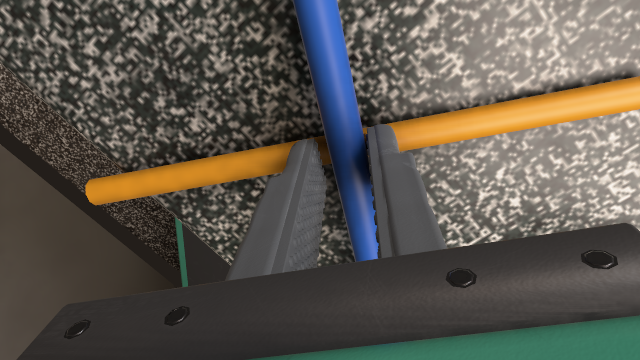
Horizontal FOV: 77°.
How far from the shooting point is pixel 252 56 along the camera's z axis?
0.181m

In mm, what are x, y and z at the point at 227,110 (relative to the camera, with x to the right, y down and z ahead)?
(-44, -33, 193)

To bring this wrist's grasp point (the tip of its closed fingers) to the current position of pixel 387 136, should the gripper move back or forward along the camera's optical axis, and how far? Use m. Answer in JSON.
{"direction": "back", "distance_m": 0.024}

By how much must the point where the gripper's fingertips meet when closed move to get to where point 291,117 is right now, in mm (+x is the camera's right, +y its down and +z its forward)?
(-25, -19, 7)

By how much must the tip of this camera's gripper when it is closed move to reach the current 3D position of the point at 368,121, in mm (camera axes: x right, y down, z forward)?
(11, -17, 5)

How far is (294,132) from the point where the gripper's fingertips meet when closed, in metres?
0.029

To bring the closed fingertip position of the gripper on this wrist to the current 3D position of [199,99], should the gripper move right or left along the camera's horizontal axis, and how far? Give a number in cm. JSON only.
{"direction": "left", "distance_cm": 6.9}

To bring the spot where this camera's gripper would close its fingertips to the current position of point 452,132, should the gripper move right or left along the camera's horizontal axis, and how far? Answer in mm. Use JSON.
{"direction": "right", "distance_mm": 46}

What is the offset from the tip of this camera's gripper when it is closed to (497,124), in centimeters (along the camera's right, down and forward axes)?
(6.4, -1.3, -1.2)

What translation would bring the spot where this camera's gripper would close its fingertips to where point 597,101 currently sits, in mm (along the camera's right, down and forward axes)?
(102, -22, -19)

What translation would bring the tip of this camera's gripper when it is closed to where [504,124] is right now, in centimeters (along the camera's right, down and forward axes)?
(6.7, -1.3, -1.2)

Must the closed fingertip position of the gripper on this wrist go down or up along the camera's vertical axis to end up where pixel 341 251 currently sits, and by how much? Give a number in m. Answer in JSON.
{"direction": "down", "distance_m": 0.050}

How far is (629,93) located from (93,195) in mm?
245

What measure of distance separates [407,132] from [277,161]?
0.060 meters

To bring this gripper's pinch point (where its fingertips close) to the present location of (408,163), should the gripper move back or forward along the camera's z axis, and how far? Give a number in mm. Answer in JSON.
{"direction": "back", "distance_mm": 50}

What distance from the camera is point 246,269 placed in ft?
0.330

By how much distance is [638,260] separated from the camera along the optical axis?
61 mm

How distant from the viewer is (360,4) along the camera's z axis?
169 mm

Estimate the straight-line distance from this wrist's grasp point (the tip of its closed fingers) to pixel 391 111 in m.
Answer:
0.030
